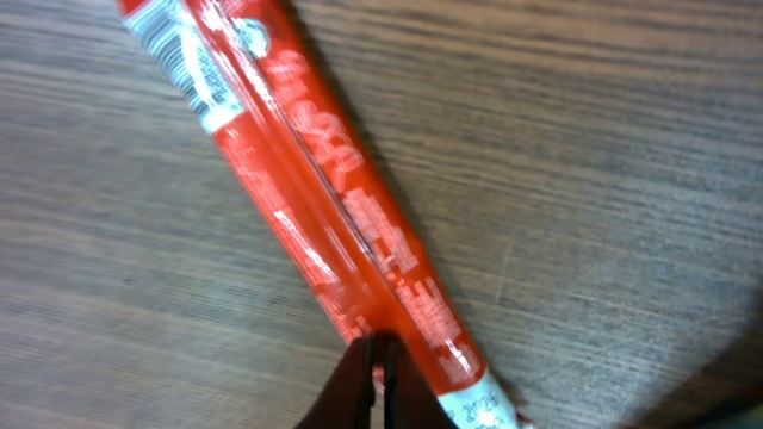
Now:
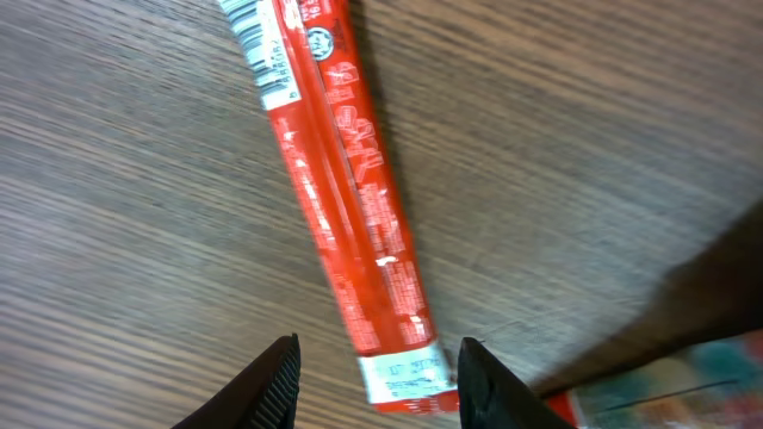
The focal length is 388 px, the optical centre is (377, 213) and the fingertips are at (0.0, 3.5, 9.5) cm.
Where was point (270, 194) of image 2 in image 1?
[244, 251]
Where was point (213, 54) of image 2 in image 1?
[153, 103]
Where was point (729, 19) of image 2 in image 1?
out of view
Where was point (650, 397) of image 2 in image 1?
out of view
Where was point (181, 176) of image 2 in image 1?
[145, 246]
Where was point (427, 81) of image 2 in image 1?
[400, 86]
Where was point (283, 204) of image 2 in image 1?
[261, 260]
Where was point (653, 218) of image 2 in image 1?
[733, 206]
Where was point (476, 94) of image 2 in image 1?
[463, 91]
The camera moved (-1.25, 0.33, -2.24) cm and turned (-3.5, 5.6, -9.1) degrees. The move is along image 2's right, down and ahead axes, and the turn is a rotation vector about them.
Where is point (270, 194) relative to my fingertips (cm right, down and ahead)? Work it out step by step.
Same point in image 1: (244, 251)
Lens distortion: small
Without the rotation = (244, 251) rotated by (3.5, -5.6, 9.1) degrees = (198, 203)
Shift in x = 198 - 270 = -72 px
Pixels from centre = 198 - 377 = -179 px
Depth = (focal length * move right - pixels from centre * move ahead) / shift = (388 * (-1.25) - (-179) * (-2.24)) / (-72) = (-485 - 400.96) / (-72) = -885.96 / (-72) = 12.3 cm
Right of the camera = (x - centre x) * depth / focal length = (270 - 377) * 12.3 / 388 = -3.4 cm
Down from the camera = (y - centre y) * depth / focal length = (194 - 213) * 12.3 / 388 = -0.6 cm
From the fingertips = (right, down, depth) - fingertips = (-3.4, -0.6, 12.3) - (0.0, 3.5, 9.5) = (-3.4, -4.1, 2.8) cm
Between the fingers? no
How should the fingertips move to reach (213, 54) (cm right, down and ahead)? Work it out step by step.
Same point in image 1: (153, 103)
Lens distortion: small
Without the rotation = (153, 103) rotated by (3.5, -5.6, 9.1) degrees = (118, 29)
Shift in x = 118 - 213 = -95 px
Pixels from centre = 118 - 377 = -259 px
Depth = (focal length * move right - pixels from centre * move ahead) / shift = (388 * (-1.25) - (-259) * (-2.24)) / (-95) = (-485 - 580.16) / (-95) = -1065.16 / (-95) = 11.2 cm
Right of the camera = (x - centre x) * depth / focal length = (213 - 377) * 11.2 / 388 = -4.7 cm
Down from the camera = (y - centre y) * depth / focal length = (54 - 213) * 11.2 / 388 = -4.6 cm
From the fingertips = (right, down, depth) - fingertips = (-4.7, -4.6, 11.2) - (0.0, 3.5, 9.5) = (-4.7, -8.1, 1.7) cm
Between the fingers? no
